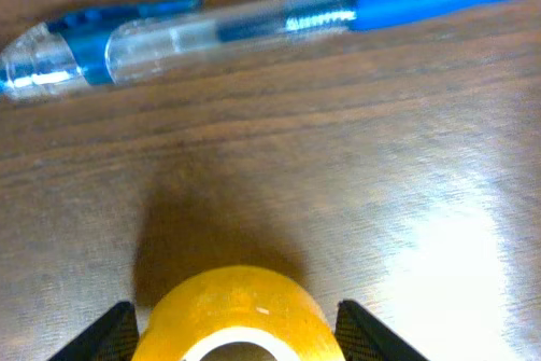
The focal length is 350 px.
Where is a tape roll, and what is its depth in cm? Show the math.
Position in the image: (233, 305)
Opposite edges: (148, 327), (328, 327)
Size in the image = 328 - 148 = 180 px
Actual size ≈ 4.1 cm
Depth = focal length · actual size / size in the image = 350 · 4.1 / 180 = 8.0 cm
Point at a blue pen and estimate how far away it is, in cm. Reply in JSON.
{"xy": [112, 44], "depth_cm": 7.6}
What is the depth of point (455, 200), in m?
0.10
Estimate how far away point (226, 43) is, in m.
0.08
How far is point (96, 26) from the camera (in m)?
0.08
